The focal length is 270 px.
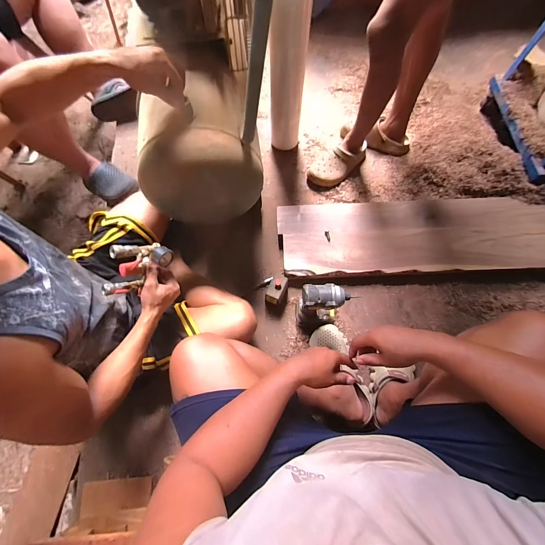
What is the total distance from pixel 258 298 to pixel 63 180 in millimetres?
1046

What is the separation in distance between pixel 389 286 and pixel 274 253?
1.330ft

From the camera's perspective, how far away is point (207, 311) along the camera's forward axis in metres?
0.743

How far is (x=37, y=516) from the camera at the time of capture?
2.598 ft

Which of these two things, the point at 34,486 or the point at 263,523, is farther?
the point at 34,486

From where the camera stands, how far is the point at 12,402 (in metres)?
0.378

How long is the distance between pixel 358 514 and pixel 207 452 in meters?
0.235

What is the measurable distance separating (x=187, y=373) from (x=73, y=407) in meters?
0.190

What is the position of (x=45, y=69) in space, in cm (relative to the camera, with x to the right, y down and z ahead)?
(-40.2, -35.9, 48.6)

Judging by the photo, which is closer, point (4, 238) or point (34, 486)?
point (4, 238)

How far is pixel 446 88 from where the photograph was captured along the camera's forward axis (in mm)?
1259

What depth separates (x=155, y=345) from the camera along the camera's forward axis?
722mm

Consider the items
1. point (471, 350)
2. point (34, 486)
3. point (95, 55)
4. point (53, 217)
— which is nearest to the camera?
point (471, 350)

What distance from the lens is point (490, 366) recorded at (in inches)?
14.56

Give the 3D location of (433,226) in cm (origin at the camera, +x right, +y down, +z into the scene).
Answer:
(54.1, -15.6, 92.5)

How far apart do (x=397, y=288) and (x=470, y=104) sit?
94.7 centimetres

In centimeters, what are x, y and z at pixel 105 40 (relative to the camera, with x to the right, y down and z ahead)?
(-98.7, -136.8, 162.0)

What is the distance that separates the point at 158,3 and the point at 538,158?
3.995 ft

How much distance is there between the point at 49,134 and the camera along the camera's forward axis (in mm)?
846

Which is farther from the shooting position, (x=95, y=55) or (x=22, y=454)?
(x=22, y=454)

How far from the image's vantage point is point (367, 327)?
0.867 metres

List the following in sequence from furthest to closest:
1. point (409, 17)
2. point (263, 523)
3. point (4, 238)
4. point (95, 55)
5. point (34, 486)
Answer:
point (34, 486), point (409, 17), point (95, 55), point (4, 238), point (263, 523)

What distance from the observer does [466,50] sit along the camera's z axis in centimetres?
135.0
